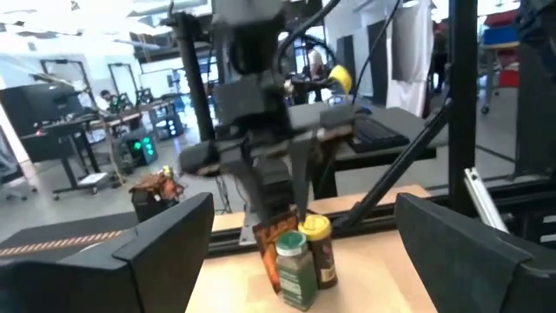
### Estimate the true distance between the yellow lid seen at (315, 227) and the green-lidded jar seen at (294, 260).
approximately 2.4 in

